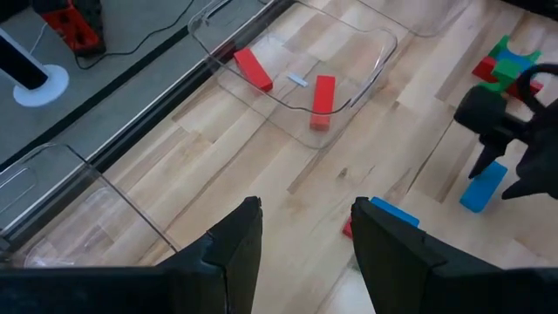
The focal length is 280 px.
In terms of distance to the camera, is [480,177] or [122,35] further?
[122,35]

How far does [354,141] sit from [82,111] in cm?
164.5

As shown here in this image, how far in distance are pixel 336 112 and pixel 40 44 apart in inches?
85.44

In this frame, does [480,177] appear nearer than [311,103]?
Yes

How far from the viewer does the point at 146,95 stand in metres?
1.543

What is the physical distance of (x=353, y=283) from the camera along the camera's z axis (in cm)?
33.3

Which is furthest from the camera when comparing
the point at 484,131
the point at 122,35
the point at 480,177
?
the point at 122,35

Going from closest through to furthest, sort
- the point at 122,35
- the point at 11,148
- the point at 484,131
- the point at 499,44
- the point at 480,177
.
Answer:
the point at 484,131 < the point at 480,177 < the point at 499,44 < the point at 11,148 < the point at 122,35

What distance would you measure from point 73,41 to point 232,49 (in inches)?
62.21

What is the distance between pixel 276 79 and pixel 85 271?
459 millimetres

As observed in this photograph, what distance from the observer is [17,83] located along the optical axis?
147.1 cm

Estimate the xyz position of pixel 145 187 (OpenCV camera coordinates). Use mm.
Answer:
(-193, 39, 399)

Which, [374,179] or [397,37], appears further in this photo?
[397,37]

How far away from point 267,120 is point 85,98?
1.571 metres

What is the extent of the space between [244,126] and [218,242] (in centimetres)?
37.6

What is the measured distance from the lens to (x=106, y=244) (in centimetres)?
36.6

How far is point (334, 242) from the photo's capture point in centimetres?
35.5

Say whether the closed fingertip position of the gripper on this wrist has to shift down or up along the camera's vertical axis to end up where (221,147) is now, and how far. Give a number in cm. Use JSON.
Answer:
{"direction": "up", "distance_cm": 3.7}

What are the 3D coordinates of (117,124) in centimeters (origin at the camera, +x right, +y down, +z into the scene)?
(-86.2, -18.6, 147.2)

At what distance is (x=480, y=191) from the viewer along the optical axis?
360 mm

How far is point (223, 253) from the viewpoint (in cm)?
6.4

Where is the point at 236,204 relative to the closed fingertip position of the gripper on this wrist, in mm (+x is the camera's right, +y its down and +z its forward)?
(-71, 42, 272)

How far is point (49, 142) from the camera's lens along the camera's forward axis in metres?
1.450

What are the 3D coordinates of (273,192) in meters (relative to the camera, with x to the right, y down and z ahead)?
(-0.011, 0.045, 0.387)

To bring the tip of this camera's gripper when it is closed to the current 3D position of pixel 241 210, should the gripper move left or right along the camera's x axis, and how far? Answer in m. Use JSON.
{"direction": "left", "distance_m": 0.023}

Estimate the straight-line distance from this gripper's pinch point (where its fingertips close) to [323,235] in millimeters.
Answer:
265

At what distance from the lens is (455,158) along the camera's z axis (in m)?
0.396
